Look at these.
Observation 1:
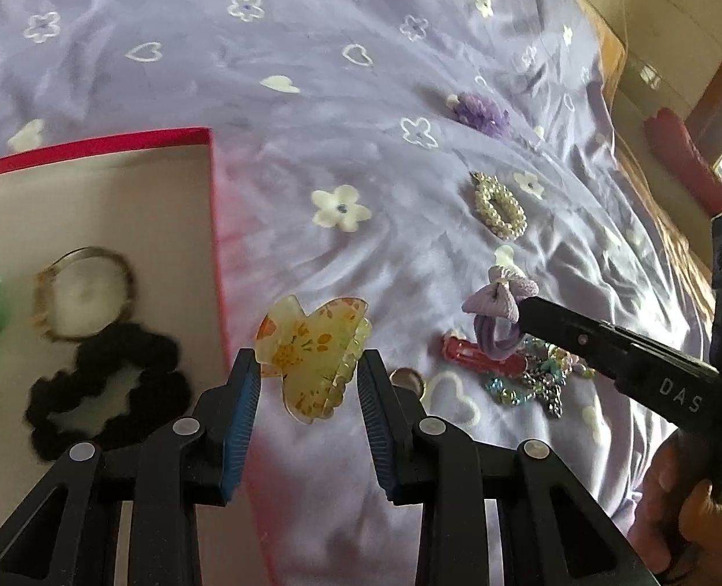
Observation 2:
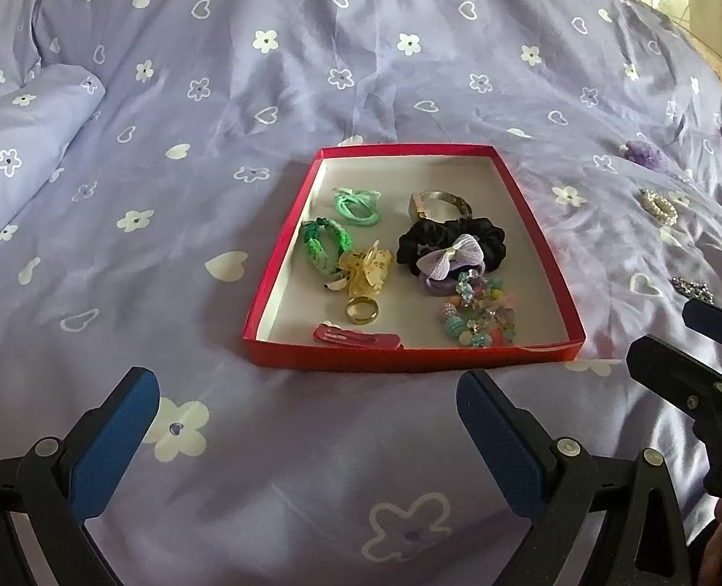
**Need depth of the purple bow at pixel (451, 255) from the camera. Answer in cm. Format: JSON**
{"result_cm": 24.4}

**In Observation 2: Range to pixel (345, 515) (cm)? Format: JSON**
{"result_cm": 13.7}

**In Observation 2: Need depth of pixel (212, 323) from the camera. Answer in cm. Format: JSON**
{"result_cm": 23.4}

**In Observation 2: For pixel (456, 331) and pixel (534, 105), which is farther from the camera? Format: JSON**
{"result": "pixel (534, 105)"}

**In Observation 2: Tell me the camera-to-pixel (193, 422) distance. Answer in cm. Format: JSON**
{"result_cm": 17.6}

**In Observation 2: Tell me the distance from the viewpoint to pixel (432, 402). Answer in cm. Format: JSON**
{"result_cm": 16.9}

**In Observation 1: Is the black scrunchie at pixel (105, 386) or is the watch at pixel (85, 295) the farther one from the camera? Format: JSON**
{"result": "watch"}

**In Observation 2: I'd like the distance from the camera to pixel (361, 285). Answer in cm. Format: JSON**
{"result_cm": 25.1}

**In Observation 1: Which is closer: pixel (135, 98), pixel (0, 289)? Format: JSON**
{"result": "pixel (0, 289)"}

